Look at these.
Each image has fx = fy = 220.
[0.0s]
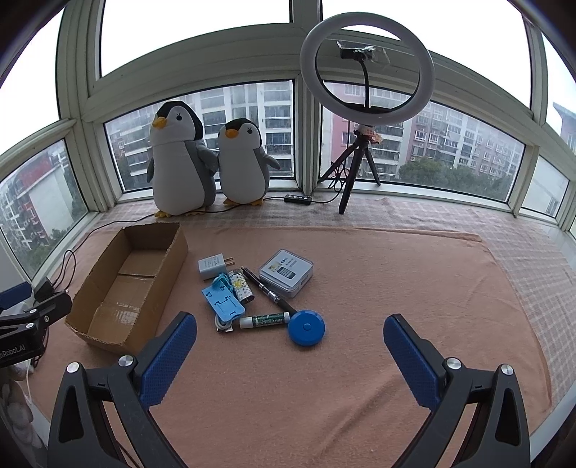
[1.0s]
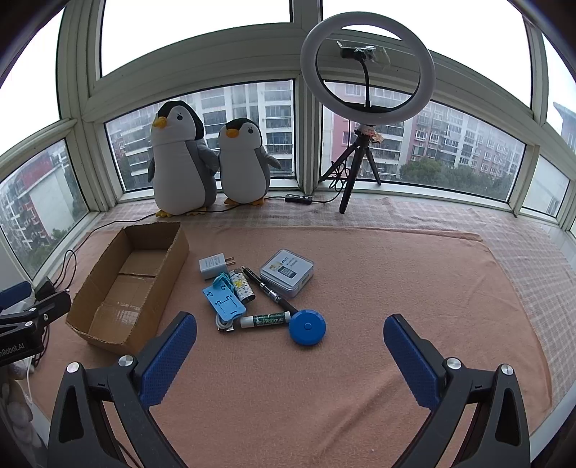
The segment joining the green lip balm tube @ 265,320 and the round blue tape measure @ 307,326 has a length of 58mm.
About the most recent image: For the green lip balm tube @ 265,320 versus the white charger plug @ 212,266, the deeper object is the white charger plug.
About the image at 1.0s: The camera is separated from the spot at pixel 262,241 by 448mm.
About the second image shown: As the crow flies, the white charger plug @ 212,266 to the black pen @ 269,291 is 112mm.
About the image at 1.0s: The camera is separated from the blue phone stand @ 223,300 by 311mm.
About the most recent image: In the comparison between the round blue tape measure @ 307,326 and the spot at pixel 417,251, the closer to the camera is the round blue tape measure @ 307,326.
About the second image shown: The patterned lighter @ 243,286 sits 335mm from the camera.
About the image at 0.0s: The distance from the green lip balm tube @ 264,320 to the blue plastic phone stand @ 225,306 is 61mm.
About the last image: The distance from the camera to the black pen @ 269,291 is 338mm.
